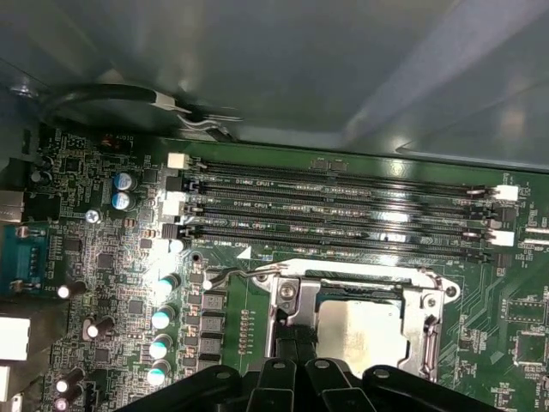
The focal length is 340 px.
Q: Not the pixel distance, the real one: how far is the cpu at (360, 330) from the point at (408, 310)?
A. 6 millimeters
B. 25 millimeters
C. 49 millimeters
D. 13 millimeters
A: B
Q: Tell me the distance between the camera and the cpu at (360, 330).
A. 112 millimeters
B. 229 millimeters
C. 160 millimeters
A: C
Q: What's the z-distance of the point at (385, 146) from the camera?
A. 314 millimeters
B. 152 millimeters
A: B
